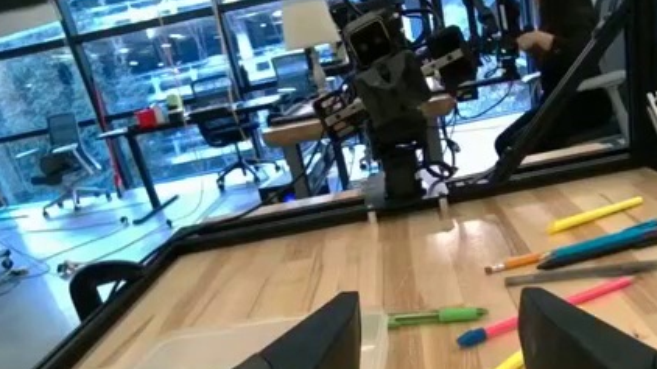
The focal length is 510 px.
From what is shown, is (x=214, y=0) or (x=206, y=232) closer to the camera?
(x=206, y=232)

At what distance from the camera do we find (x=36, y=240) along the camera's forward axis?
4428 mm

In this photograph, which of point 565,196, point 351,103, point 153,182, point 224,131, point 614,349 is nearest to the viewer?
point 614,349

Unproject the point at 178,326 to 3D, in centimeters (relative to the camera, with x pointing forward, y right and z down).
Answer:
(57.1, -16.3, 15.7)

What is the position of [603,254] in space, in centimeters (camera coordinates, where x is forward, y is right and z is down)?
(47.8, 28.0, 7.1)

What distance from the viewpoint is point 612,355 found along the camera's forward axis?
6.7 cm

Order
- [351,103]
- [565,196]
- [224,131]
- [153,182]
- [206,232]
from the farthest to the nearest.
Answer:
[153,182] → [224,131] → [206,232] → [565,196] → [351,103]

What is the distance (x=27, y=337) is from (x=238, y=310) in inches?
114.24

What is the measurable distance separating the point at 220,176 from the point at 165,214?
0.521 m

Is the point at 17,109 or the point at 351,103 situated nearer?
the point at 351,103

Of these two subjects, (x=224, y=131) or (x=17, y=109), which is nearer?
(x=224, y=131)

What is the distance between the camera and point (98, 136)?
15.650 ft

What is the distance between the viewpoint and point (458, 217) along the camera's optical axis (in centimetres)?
67.8

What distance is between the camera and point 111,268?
699 millimetres

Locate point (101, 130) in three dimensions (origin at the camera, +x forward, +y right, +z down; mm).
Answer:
(4805, -1971, -466)

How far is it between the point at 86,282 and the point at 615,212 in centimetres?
68.2

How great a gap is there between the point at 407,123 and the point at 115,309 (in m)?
0.439

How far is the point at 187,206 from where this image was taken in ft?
14.022

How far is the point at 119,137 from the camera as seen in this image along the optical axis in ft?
14.886

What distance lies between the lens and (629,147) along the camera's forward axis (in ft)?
2.342

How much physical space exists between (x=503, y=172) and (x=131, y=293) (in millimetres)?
538

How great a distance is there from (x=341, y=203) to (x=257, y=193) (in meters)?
3.171

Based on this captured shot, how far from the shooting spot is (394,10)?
593 millimetres
